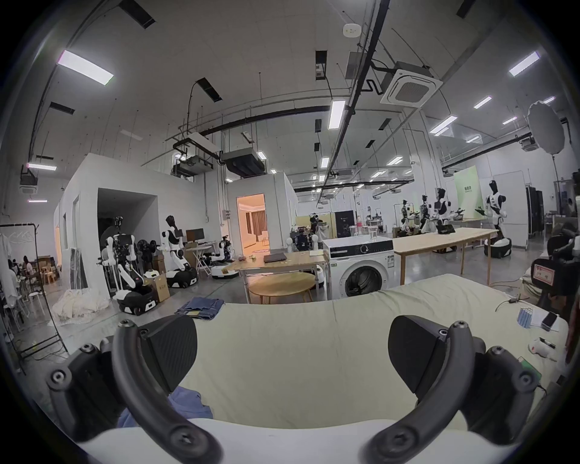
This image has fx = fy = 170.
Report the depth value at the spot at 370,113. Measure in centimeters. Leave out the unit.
528.3
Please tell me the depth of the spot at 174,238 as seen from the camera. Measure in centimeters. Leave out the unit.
311.0
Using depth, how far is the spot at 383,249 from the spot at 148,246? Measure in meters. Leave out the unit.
4.764
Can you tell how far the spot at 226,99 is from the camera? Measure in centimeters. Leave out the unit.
405.2
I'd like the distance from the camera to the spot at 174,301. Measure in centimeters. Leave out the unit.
235.2
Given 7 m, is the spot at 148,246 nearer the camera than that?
yes
